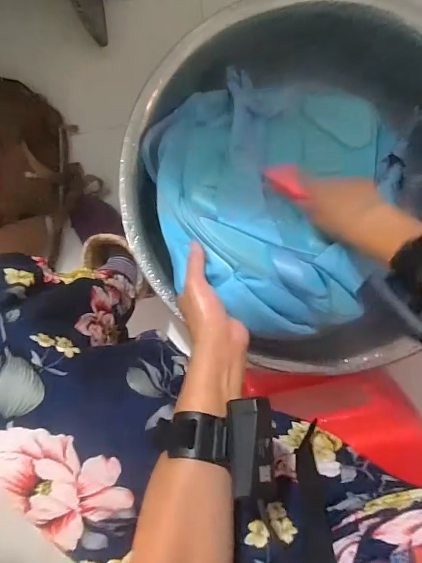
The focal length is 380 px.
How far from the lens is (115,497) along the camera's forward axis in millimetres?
311

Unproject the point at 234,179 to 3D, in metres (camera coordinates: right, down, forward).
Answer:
(0.033, -0.146, 0.530)

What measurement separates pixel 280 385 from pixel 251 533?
313 millimetres

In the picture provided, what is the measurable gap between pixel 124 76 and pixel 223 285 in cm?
58.5

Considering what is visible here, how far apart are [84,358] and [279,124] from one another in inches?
18.20

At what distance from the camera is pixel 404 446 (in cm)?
49.8

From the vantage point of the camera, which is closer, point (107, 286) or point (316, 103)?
point (107, 286)

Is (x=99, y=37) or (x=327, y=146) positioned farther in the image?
(x=99, y=37)

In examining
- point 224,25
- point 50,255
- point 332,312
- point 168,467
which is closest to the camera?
point 168,467

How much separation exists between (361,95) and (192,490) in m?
0.610

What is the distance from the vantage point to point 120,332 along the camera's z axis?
1.613 ft

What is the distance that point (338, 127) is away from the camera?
0.610 m

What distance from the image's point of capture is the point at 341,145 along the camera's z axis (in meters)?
0.607

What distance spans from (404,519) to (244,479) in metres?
0.129

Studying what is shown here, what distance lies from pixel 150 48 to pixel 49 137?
0.909 feet

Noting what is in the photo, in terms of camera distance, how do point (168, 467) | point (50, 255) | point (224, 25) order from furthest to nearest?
point (50, 255), point (224, 25), point (168, 467)

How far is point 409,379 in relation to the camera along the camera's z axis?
76.0 centimetres

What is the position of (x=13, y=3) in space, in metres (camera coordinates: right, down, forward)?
(-0.543, -0.765, 0.959)

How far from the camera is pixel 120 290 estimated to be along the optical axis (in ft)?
1.689

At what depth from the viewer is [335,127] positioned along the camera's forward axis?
61.0 cm

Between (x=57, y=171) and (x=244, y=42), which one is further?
(x=57, y=171)

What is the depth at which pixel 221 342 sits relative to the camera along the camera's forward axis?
367 mm

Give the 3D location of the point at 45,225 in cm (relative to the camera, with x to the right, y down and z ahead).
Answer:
(-29.5, -10.0, 65.9)
